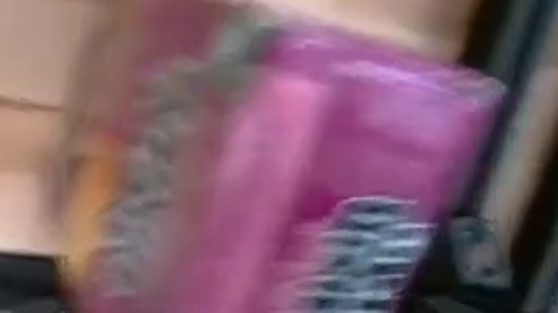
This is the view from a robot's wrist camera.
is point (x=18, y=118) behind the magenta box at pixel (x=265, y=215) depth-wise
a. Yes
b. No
a
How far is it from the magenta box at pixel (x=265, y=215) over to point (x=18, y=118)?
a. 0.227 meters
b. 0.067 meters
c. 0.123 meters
c
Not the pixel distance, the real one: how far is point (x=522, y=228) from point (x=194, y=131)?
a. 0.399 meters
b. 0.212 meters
b
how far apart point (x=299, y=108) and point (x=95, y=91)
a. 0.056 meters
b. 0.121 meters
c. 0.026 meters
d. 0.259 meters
b
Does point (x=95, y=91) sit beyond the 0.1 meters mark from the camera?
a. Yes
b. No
a
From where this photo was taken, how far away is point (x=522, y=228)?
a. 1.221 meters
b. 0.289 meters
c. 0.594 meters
b
